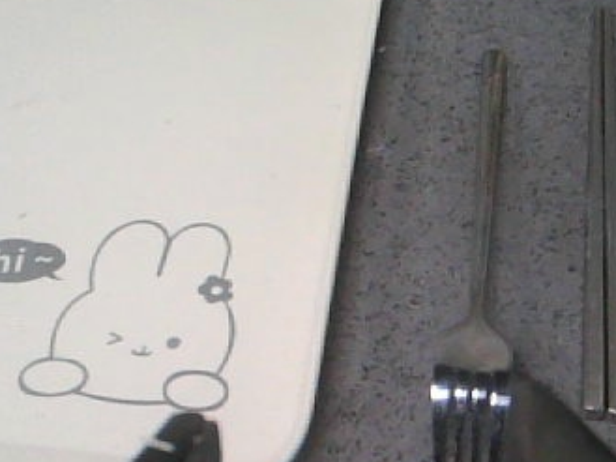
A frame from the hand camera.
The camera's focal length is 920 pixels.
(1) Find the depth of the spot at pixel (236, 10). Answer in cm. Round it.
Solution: 40 cm
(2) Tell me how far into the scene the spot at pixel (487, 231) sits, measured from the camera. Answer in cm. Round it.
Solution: 32 cm
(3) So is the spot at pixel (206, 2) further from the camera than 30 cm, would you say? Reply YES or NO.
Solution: YES
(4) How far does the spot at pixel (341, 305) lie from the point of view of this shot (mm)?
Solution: 309 mm
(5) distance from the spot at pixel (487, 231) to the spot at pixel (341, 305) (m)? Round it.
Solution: 0.06 m
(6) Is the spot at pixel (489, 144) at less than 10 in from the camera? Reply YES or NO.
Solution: NO
